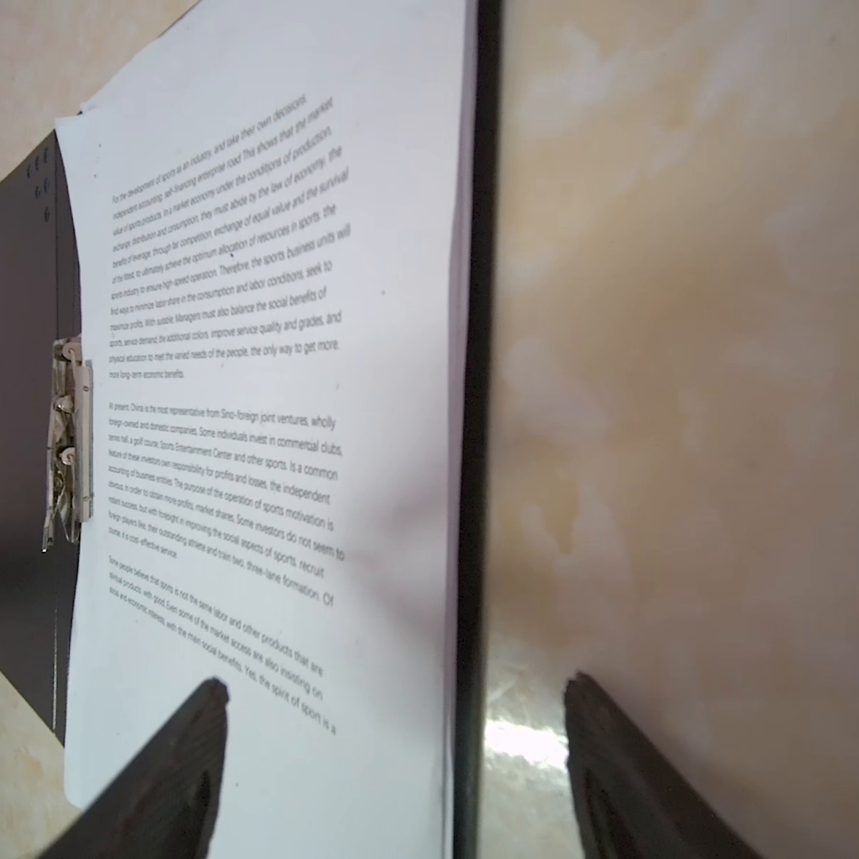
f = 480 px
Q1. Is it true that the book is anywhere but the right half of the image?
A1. Yes

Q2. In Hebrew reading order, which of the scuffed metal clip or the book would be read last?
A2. The scuffed metal clip

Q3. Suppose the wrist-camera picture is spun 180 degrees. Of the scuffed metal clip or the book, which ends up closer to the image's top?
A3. The scuffed metal clip

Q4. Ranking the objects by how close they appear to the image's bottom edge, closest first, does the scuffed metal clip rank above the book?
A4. Yes

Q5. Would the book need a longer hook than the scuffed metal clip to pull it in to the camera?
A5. No

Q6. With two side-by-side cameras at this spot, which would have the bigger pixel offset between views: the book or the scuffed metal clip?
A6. The book

